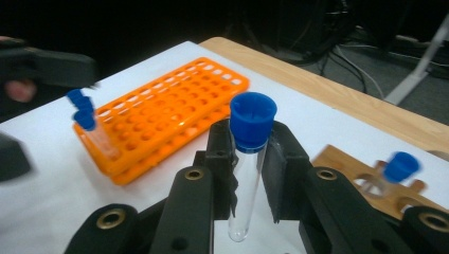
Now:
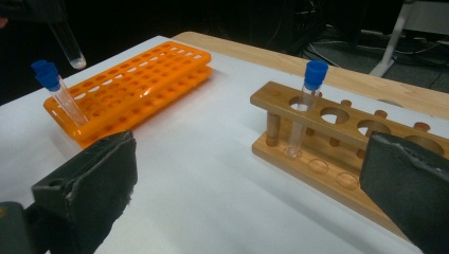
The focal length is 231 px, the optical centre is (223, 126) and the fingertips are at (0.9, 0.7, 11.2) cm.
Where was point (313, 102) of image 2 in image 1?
[387, 187]
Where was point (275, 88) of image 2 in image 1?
[336, 157]
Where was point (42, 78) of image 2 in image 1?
[81, 120]
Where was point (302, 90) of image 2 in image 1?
[374, 169]
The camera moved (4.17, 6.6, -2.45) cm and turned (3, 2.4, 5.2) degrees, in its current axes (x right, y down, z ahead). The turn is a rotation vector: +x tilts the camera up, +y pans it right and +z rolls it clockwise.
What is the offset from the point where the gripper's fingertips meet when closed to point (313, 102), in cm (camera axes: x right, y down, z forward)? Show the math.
Match in image 1: (387, 187)
Lens distortion: small
Without the rotation = (387, 187) rotated by (-3, -2.4, -5.2) degrees = (380, 184)
Shift in y = 184 − 102 = 82 px
Pixels from centre = 184 − 126 = 58 px
Depth = (focal length × move down − pixels from centre × move ahead) / shift = (231 × 6.6 − 58 × (-2.45)) / 82 = (1524.6 − (-142.1)) / 82 = 1666.7 / 82 = 20.3 cm
Right of the camera = (x − centre x) × depth / focal length = (313 − 223) × 20.3 / 231 = 7.9 cm
Down from the camera = (y − centre y) × depth / focal length = (102 − 126) × 20.3 / 231 = -2.1 cm
From the fingertips = (right, down, depth) − fingertips = (7.9, -2.1, 20.3) − (0.9, 0.7, 11.2) = (7.0, -2.8, 9.1) cm
Between the fingers? no
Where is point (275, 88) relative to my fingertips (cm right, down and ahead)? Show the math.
Match in image 1: (336, 157)
Lens distortion: small
Without the rotation = (336, 157) rotated by (-3, -2.4, -5.2) degrees = (328, 159)
Shift in y = 159 − 88 = 71 px
Pixels from centre = 159 − 126 = 33 px
Depth = (focal length × move down − pixels from centre × move ahead) / shift = (231 × 6.6 − 33 × (-2.45)) / 71 = (1524.6 − (-80.85)) / 71 = 1605.45 / 71 = 22.6 cm
Right of the camera = (x − centre x) × depth / focal length = (275 − 223) × 22.6 / 231 = 5.1 cm
Down from the camera = (y − centre y) × depth / focal length = (88 − 126) × 22.6 / 231 = -3.7 cm
From the fingertips = (right, down, depth) − fingertips = (5.1, -3.7, 22.6) − (0.9, 0.7, 11.2) = (4.2, -4.4, 11.4) cm
Between the fingers? no
